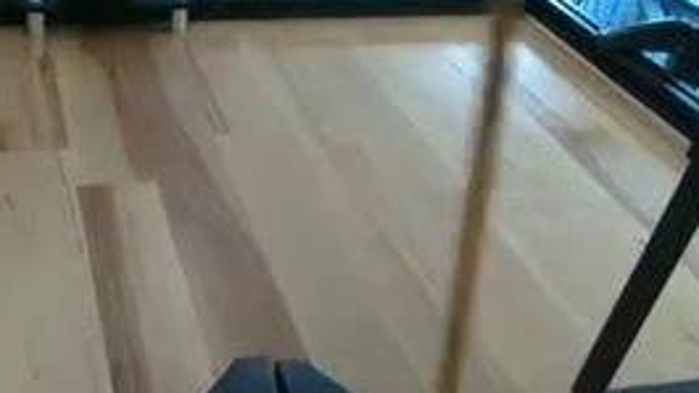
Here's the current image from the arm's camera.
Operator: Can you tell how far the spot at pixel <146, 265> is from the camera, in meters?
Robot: Close to 0.410 m.
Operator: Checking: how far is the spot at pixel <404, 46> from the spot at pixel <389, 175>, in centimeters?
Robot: My estimate is 19.0 cm.
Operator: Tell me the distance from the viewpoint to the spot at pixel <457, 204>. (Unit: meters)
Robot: Maybe 0.500 m.
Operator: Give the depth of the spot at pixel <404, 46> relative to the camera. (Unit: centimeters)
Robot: It's 67.6 cm away.
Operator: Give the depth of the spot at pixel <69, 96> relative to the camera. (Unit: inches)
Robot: The depth is 21.1 in.
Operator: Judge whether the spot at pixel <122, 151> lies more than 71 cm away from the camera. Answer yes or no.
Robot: No.
